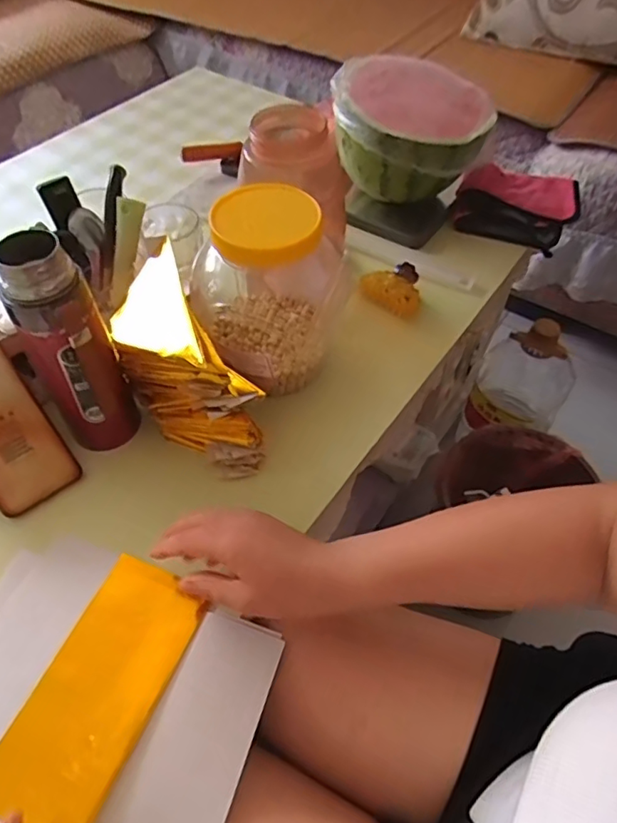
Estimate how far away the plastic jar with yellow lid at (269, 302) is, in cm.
54.0
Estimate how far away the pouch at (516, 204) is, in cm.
76.4
